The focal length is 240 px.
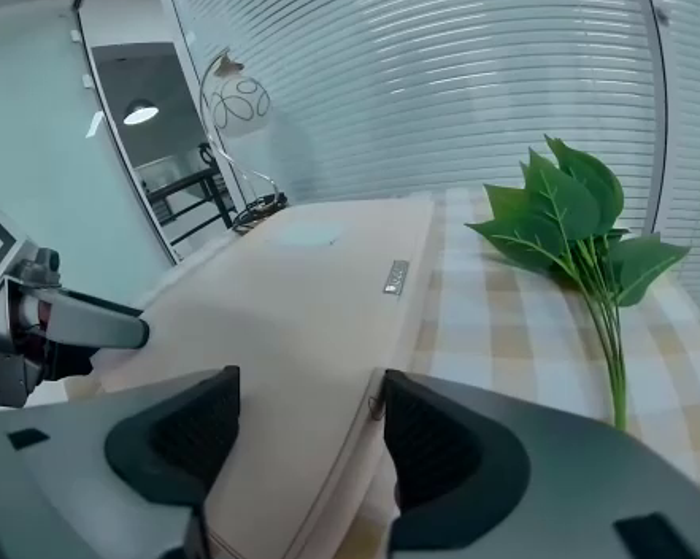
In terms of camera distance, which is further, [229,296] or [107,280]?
[107,280]

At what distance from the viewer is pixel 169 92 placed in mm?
1898

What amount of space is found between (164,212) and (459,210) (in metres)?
2.121

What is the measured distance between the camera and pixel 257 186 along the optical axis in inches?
25.77

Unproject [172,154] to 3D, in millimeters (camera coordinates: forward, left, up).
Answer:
(2405, 2359, 1663)

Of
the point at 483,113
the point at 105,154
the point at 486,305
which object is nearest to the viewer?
the point at 486,305

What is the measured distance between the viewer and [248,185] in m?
0.662

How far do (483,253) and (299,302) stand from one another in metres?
0.225

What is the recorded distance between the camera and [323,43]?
376 mm

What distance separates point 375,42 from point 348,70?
0.271ft

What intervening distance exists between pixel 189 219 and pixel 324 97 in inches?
74.12

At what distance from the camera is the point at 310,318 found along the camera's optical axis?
0.417 ft

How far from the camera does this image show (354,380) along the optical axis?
0.105 m

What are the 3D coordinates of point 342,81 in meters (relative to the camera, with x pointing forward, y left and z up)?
(0.421, 0.002, 0.425)

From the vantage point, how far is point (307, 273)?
0.496ft

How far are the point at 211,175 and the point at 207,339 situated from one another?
7.383 ft

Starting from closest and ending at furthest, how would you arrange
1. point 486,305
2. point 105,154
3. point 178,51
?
point 486,305 < point 178,51 < point 105,154

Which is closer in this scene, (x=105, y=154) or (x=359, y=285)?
(x=359, y=285)

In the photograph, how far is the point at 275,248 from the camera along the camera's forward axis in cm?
19.0

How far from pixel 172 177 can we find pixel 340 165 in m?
3.230

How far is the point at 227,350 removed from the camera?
0.117 meters

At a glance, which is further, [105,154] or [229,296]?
[105,154]

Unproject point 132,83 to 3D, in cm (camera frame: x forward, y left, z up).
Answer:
(142.3, 229.9, 212.2)
